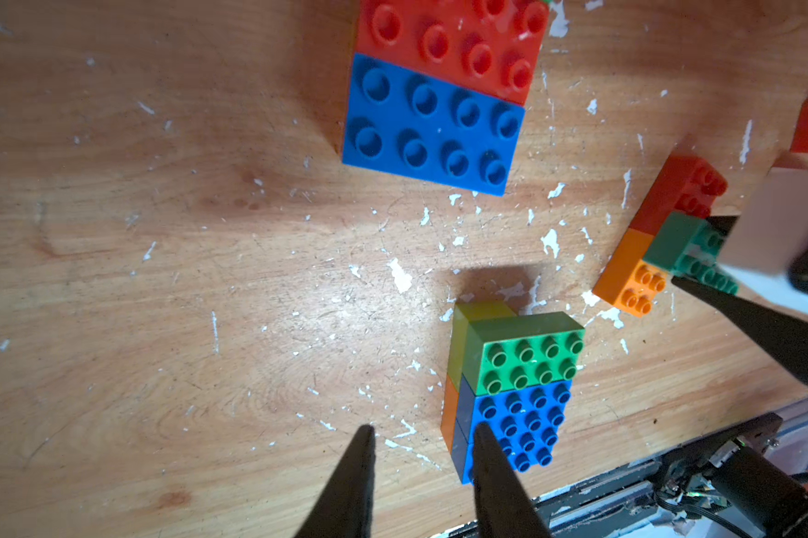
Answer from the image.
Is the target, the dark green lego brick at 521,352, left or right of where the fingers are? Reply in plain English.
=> To bring the tool in line with the dark green lego brick at 521,352, nudge it right.
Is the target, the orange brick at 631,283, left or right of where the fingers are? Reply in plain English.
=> To bring the tool in line with the orange brick at 631,283, nudge it right.
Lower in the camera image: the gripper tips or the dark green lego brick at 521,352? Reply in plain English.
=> In the camera image, the gripper tips appear lower than the dark green lego brick at 521,352.
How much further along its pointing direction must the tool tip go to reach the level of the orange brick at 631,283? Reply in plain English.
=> The along-axis distance from the fingertips to the orange brick at 631,283 works out to 112 mm.
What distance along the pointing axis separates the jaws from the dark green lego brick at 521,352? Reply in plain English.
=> Measured along the approach axis, the fingertips are short of the dark green lego brick at 521,352 by 59 mm.
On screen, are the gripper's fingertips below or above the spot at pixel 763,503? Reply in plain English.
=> In the photo, the gripper's fingertips are above the spot at pixel 763,503.
